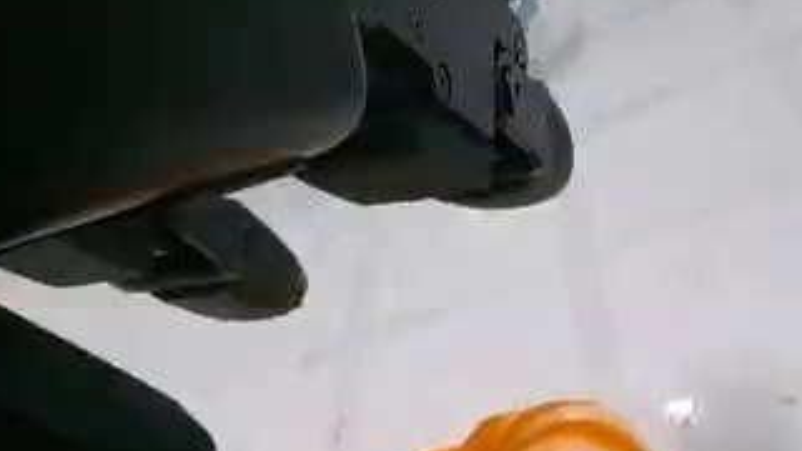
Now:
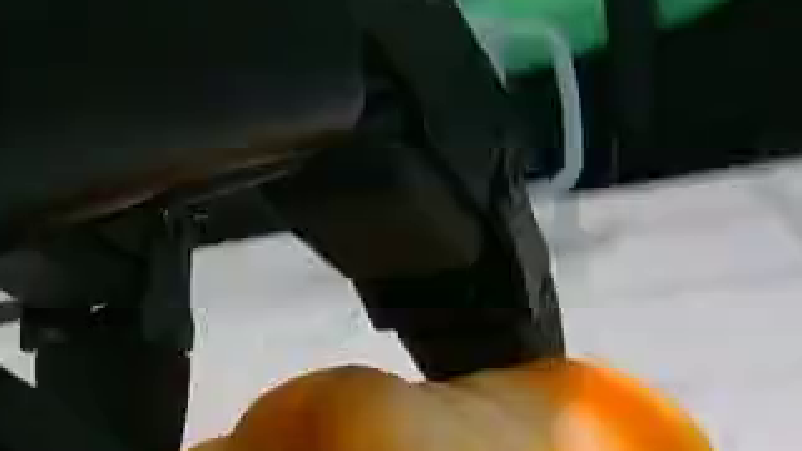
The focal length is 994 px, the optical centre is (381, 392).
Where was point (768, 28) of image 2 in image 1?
out of view
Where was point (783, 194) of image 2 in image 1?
out of view
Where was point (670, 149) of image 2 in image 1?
out of view
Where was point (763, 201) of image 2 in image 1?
out of view
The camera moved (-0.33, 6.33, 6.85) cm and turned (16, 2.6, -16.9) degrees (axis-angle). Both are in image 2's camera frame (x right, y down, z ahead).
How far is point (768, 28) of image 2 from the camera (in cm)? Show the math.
In image 1: out of view, so can't triangulate
Depth by eye ≈ 50.2 cm
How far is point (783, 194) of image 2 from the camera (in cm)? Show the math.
In image 1: out of view, so can't triangulate
Depth by eye ≈ 42.3 cm
